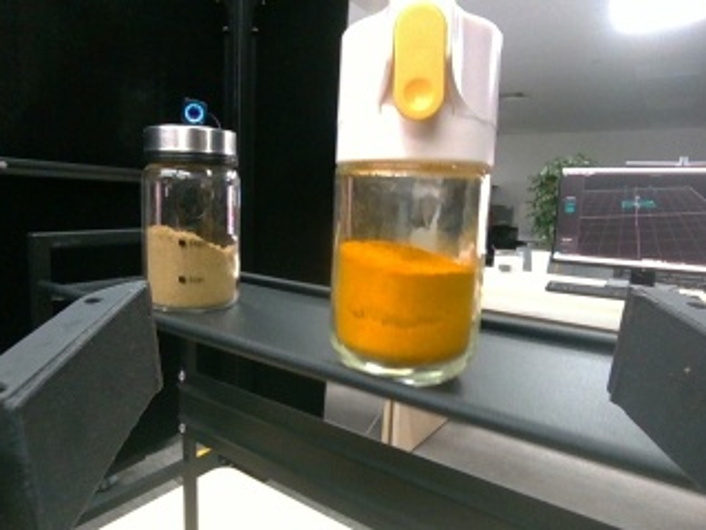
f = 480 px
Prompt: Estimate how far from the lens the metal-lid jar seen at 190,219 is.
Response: Around 25.1cm

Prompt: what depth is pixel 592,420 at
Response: Around 14.1cm

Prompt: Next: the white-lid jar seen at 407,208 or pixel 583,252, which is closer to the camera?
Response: The white-lid jar seen at 407,208

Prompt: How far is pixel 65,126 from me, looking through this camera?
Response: Around 109.9cm

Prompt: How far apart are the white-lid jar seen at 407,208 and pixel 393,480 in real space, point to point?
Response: Around 18.9cm

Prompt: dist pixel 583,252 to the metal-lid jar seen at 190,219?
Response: Around 176.3cm

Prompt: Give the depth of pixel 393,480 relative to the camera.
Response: Around 27.9cm

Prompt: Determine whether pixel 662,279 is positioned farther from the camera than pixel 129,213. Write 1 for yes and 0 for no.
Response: 1

